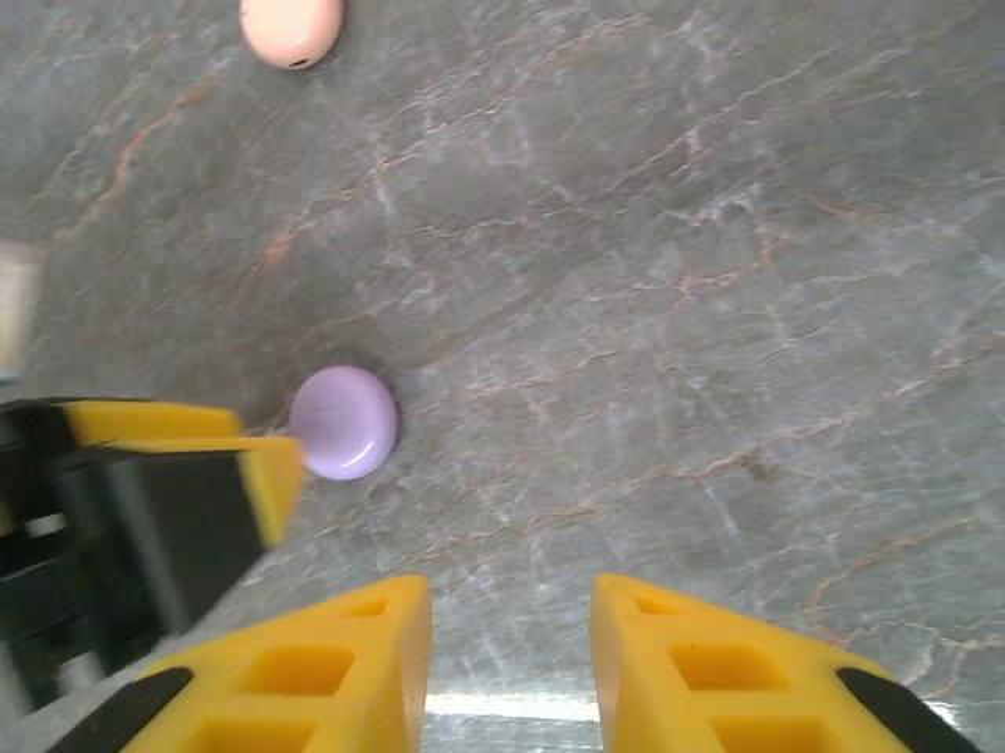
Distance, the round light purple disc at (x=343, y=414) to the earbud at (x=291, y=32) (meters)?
0.176

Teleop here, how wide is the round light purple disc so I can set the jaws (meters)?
0.049

